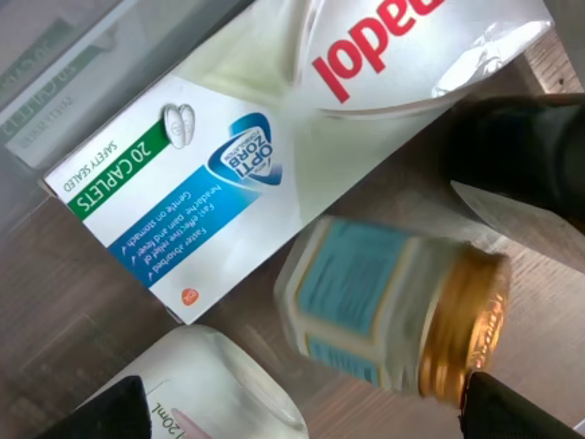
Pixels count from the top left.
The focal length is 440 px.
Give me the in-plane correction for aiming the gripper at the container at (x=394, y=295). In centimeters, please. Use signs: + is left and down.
[-2.0, -1.7]
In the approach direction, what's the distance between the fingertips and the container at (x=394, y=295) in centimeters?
1.5
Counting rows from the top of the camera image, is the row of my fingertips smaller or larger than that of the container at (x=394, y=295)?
larger
